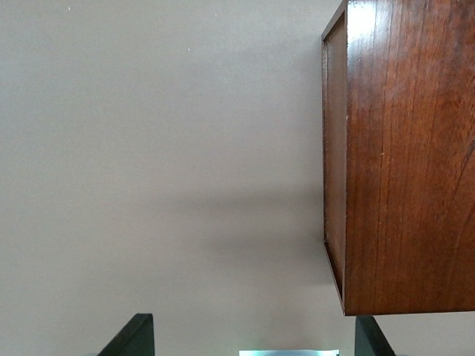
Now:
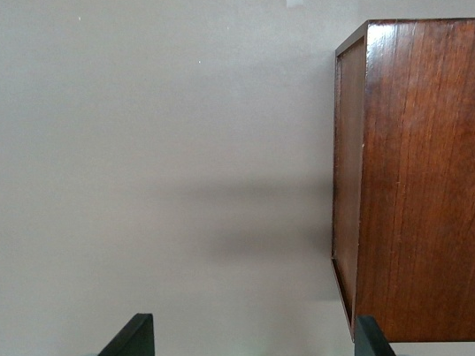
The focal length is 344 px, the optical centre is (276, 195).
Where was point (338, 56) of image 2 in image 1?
[324, 39]
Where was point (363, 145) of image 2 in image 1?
[347, 117]
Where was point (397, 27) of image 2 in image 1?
[376, 1]
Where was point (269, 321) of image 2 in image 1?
[264, 307]
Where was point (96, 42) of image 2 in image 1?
[86, 32]
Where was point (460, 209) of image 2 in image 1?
[444, 179]
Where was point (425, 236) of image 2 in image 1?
[411, 206]
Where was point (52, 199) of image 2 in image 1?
[46, 189]
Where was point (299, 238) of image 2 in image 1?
[291, 222]
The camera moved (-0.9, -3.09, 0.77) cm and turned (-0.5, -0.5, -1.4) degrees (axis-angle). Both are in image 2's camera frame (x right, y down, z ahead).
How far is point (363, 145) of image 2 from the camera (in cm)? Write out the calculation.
Same point in image 1: (347, 117)
Lens distortion: small
With the camera's turn undone = (347, 117) rotated by (0.5, 0.5, 1.4) degrees = (352, 115)
Parallax in y = 115 - 145 = -30 px
Pixels from centre = 115 - 195 = -80 px
Depth = (focal length * move down - pixels from centre * move ahead) / parallax = (344 * (-3.09) - (-80) * 0.77) / (-30) = (-1062.96 - (-61.6)) / (-30) = -1001.36 / (-30) = 33.4 cm
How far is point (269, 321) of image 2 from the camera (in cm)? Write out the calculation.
Same point in image 1: (264, 307)
Lens distortion: small
With the camera's turn undone = (264, 307) rotated by (0.5, 0.5, 1.4) degrees = (264, 303)
Parallax in y = 303 - 321 = -18 px
Pixels from centre = 303 - 195 = 108 px
Depth = (focal length * move down - pixels from centre * move ahead) / parallax = (344 * (-3.09) - 108 * 0.77) / (-18) = (-1062.96 - 83.16) / (-18) = -1146.12 / (-18) = 63.7 cm
